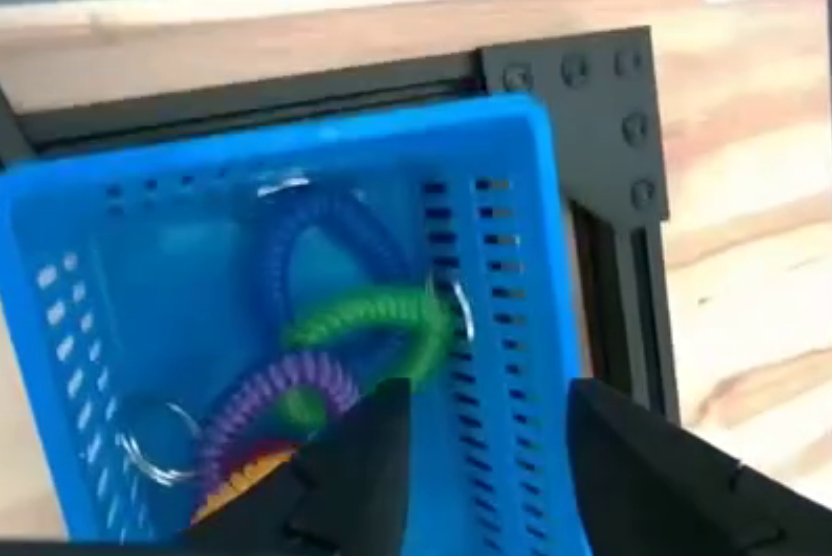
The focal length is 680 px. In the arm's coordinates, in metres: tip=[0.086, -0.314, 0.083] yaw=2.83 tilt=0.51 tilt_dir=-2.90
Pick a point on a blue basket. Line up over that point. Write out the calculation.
Blue basket: at (116, 229)
Spot straight below the gripper: (342, 337)
Gap right in the picture ≈ -0.052 m
Gap up in the picture ≈ 0.027 m
Picture right, in the arm's axes = (cos(yaw), sin(yaw)) = (cos(2.83), sin(2.83)) = (-0.952, 0.307)
Picture up, in the arm's axes = (-sin(yaw), cos(yaw)) = (-0.307, -0.952)
Move = gap right × picture right + gap up × picture up = -0.052 × (-0.952, 0.307) + 0.027 × (-0.307, -0.952) = (0.041, -0.042) m
Goal = tip + move = (0.086, -0.314) + (0.041, -0.042) = (0.127, -0.356) m
Length of the move = √(0.041² + (-0.042)²) = 0.059 m
Lined up to begin with (within 0.02 m)? 0.059 ≥ 0.02, so no
